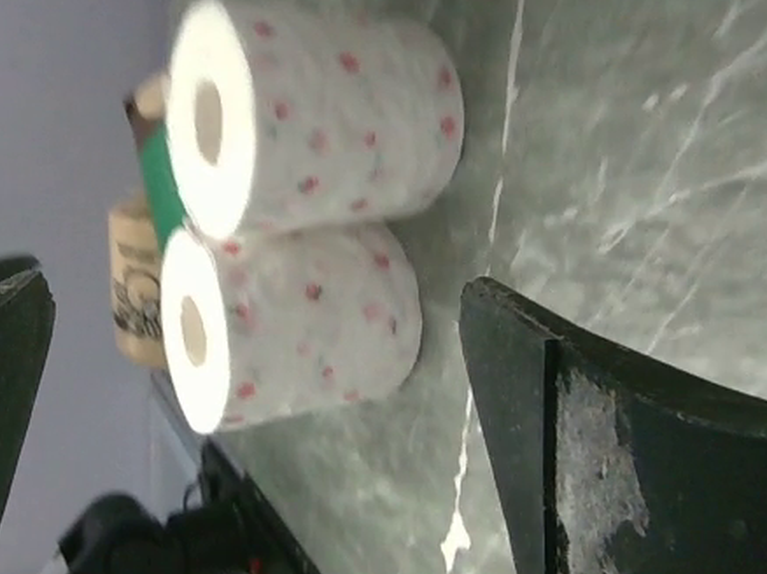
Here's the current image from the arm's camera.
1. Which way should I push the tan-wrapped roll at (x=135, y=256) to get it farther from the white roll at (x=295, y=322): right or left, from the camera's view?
left
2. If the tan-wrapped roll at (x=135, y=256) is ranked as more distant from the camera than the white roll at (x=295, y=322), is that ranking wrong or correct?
correct
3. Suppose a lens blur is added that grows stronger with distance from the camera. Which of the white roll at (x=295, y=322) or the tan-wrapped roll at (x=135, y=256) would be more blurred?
the tan-wrapped roll
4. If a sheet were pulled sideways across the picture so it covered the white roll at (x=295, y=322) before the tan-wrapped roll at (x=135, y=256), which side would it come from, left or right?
right
